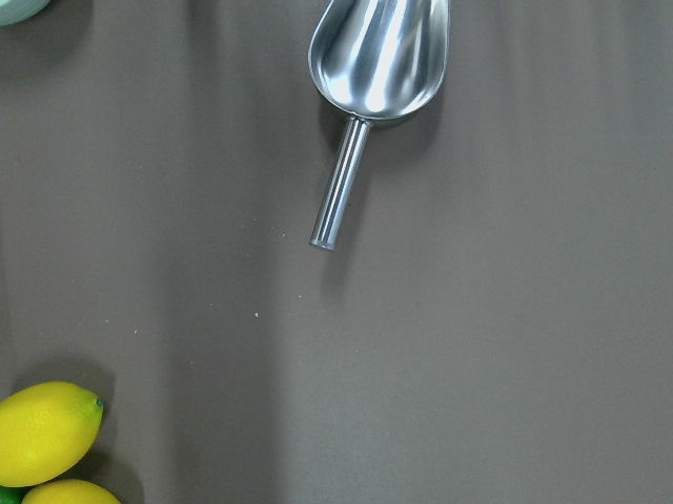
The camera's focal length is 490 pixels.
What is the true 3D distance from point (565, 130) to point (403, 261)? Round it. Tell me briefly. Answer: About 17 cm, straight-line.
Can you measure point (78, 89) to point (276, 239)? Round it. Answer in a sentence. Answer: They're about 20 cm apart.
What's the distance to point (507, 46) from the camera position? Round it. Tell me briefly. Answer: 39 cm or so.
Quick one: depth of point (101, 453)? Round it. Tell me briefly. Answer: Somewhere near 39 cm.
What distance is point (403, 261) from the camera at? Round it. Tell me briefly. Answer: Around 39 cm.
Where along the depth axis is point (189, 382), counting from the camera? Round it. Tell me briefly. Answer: 39 cm from the camera.
